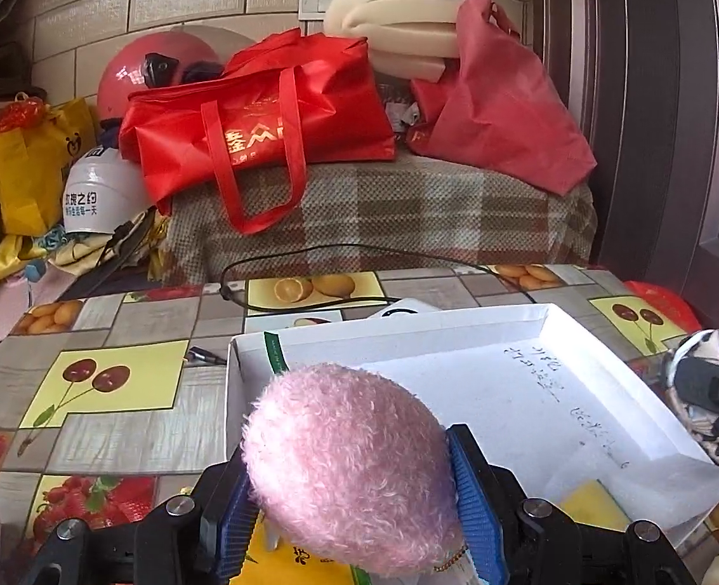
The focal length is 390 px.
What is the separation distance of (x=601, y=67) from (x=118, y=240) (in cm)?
94.0

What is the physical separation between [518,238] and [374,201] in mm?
239

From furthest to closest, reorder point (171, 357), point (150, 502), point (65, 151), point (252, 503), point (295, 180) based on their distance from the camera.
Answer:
point (65, 151) > point (295, 180) > point (171, 357) > point (150, 502) > point (252, 503)

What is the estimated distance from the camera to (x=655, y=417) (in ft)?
0.744

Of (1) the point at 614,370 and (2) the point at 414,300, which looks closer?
(1) the point at 614,370

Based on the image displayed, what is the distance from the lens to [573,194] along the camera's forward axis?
56.5 centimetres

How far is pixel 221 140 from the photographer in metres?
0.474

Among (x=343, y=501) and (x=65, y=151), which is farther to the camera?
(x=65, y=151)

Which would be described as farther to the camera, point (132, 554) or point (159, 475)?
point (159, 475)

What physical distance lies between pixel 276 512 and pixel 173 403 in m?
0.237

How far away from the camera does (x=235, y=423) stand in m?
0.220

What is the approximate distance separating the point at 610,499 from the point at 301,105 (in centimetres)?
52.4

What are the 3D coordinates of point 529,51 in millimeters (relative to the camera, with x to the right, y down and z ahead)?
(284, -419, 528)

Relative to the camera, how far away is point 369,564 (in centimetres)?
7.7

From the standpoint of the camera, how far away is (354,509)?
0.073 meters

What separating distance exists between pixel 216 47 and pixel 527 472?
2.580ft

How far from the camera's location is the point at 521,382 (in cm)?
30.1

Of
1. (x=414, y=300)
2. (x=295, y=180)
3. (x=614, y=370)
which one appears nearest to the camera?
(x=614, y=370)

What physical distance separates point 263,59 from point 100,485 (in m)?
0.568

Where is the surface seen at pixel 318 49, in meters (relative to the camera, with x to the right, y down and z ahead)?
(-0.061, -0.372, 0.512)

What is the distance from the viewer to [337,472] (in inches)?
2.95

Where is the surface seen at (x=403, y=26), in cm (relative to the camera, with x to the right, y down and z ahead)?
(7.2, -44.3, 53.8)

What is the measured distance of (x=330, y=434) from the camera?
7.9cm
